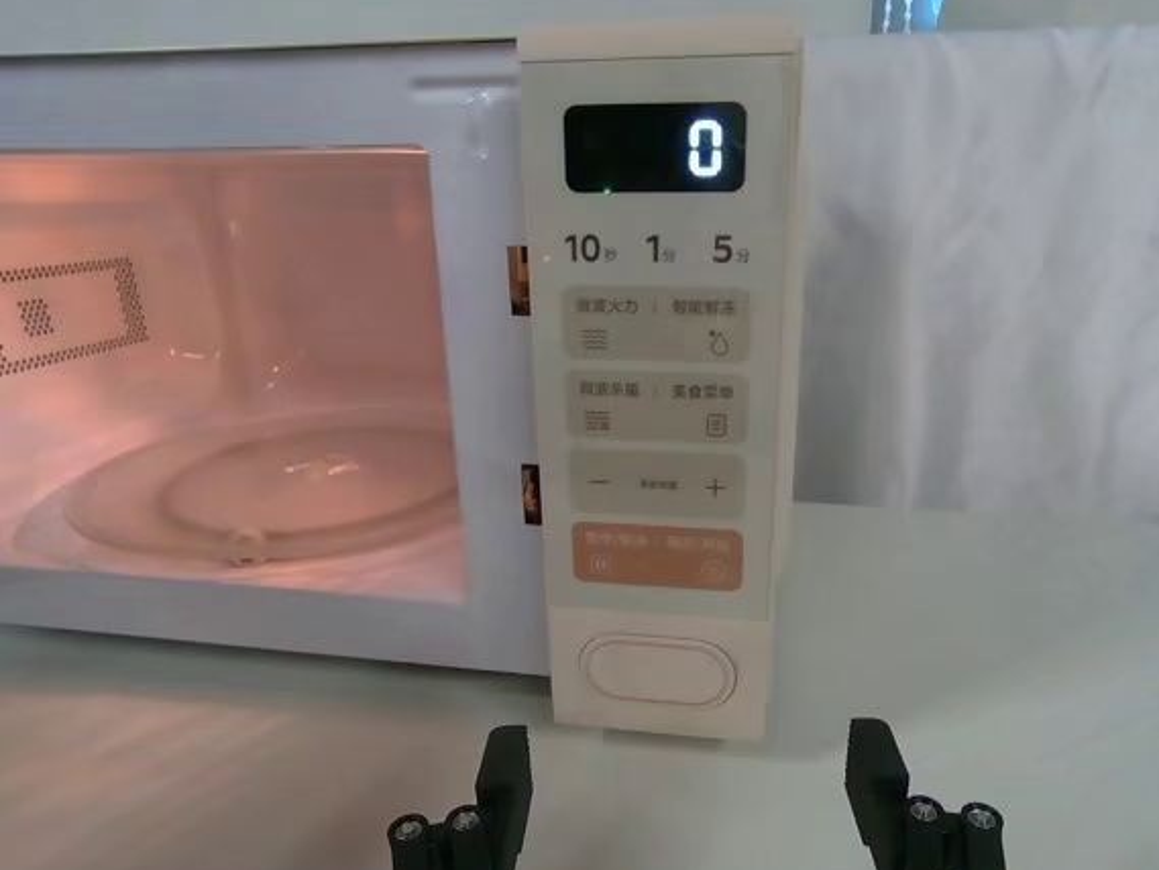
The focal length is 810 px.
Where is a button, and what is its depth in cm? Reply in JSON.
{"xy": [656, 673], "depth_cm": 29.2}
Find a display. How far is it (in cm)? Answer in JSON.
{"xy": [652, 149], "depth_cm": 23.0}
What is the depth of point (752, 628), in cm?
27.9
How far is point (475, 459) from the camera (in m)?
0.274
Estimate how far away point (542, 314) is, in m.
0.252
